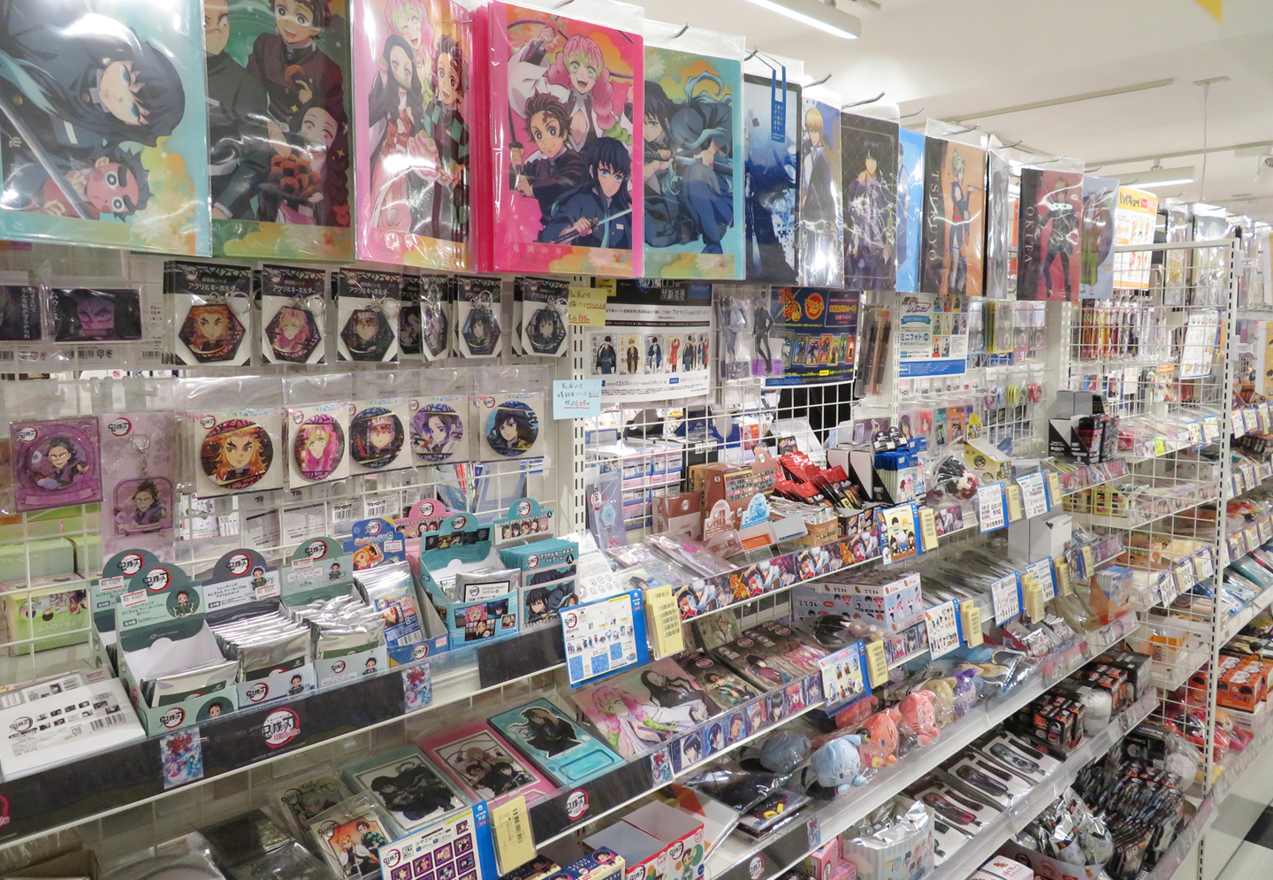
The breadth of the blister pack item seen at 209,312 is about 9.1 centimeters.
Along the camera's viewing axis, the blister pack item seen at 209,312 is 115.9 centimeters out.
